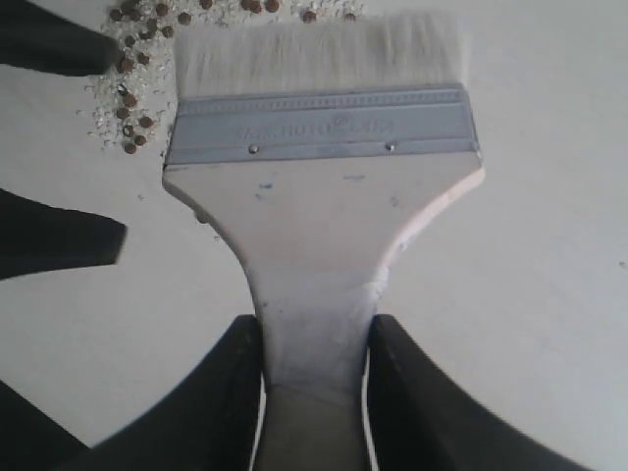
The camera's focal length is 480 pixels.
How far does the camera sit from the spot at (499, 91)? 29.1 centimeters
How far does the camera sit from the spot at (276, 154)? 11.9 centimeters
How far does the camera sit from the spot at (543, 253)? 29.7 centimeters
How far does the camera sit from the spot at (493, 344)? 30.8 centimeters
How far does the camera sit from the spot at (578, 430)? 30.6 centimeters
